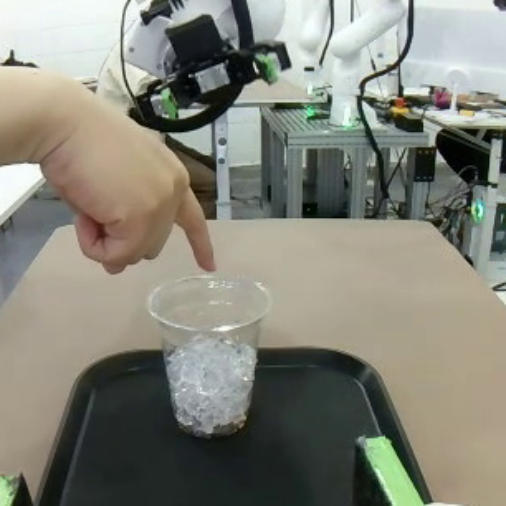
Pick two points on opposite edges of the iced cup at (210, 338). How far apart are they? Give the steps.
True span ≈ 12.5 cm
Edge pixels: (210, 276), (210, 437)
Span in pixels = 437 − 276 = 161 px
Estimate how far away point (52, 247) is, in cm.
85.7
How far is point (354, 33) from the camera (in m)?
2.112
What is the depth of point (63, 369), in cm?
56.3
